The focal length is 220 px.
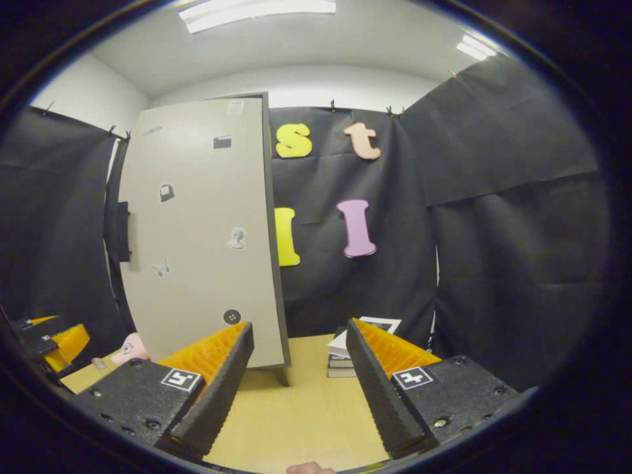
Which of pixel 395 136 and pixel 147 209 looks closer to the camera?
pixel 147 209

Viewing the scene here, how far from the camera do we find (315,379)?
1.792ft

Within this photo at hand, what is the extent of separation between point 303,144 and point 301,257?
27.45 inches

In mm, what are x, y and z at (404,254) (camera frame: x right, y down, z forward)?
(469, 101, 1038)

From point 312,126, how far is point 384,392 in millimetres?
1324

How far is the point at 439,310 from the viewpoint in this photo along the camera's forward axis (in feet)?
3.18

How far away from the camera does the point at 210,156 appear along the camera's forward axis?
0.41 m

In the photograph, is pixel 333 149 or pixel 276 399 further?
pixel 333 149

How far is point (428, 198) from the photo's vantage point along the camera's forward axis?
1016mm

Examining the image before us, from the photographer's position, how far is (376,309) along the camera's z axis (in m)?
1.03

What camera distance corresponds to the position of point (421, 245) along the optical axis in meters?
1.03

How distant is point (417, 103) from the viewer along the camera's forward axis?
0.95 m

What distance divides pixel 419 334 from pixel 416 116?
1.47m

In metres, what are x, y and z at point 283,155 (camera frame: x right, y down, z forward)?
(-0.166, -0.496, 1.042)

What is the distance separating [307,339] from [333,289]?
311 mm

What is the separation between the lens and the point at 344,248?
1.03 meters

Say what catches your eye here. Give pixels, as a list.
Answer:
- pink plush toy (128, 349)

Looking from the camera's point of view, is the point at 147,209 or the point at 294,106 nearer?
the point at 147,209
